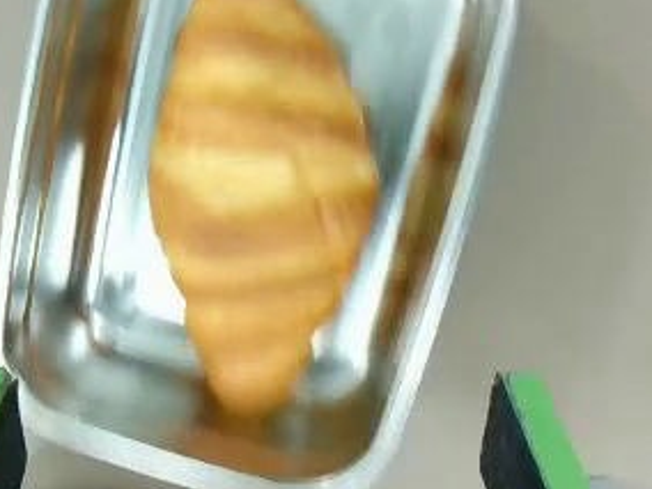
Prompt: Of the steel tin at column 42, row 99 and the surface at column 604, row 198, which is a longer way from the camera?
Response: The surface at column 604, row 198.

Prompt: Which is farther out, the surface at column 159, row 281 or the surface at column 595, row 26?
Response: The surface at column 159, row 281.

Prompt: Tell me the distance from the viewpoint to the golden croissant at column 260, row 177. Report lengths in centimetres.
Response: 23.0 centimeters.

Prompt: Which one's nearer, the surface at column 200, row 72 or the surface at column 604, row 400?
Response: The surface at column 200, row 72.

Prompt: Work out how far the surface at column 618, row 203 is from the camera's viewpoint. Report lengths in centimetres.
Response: 26.9 centimeters.

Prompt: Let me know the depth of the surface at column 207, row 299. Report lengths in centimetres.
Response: 24.9 centimeters.

